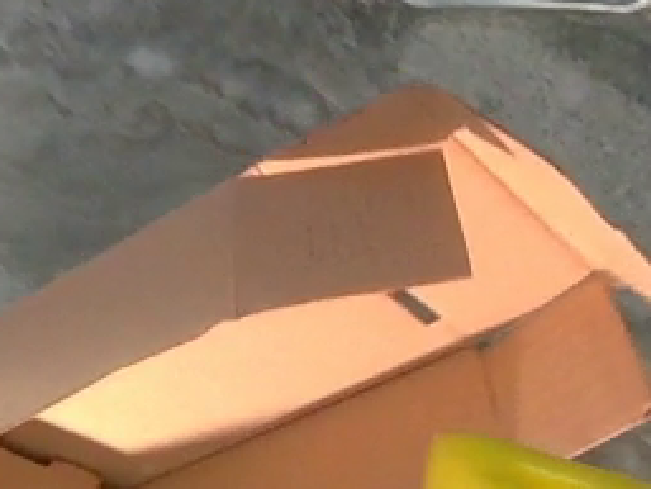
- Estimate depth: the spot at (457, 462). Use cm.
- approximately 9.0 centimetres
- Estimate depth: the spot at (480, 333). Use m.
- approximately 0.281 metres
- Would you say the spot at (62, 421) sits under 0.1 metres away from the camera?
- nope
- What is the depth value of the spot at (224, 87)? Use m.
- approximately 0.406 metres
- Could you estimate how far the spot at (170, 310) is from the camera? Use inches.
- approximately 8.0 inches
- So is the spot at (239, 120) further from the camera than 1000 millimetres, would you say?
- nope
